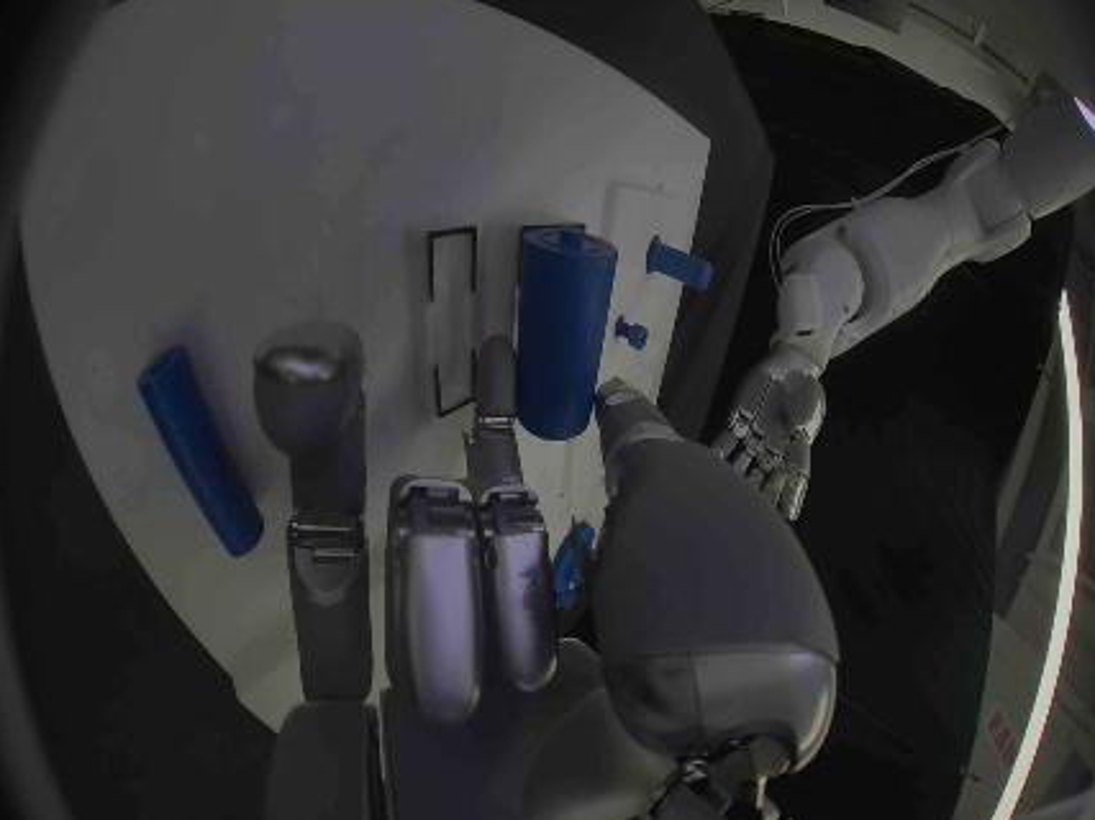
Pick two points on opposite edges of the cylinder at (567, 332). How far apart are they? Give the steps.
Real size ≈ 3.2 cm
Opposite edges: (515, 331), (605, 334)
Size in the image = sqrt((605 - 515)^2 + (334 - 331)^2) = 90 px
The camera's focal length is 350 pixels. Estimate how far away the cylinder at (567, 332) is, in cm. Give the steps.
Depth = focal length * real size / size in the image = 350 * 3.2 / 90 = 12.4 cm
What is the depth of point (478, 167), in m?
0.110
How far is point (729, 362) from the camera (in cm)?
62.9
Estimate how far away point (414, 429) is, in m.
0.135
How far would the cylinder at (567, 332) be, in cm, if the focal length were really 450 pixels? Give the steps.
Depth = focal length * real size / size in the image = 450 * 3.2 / 90 = 16.0 cm
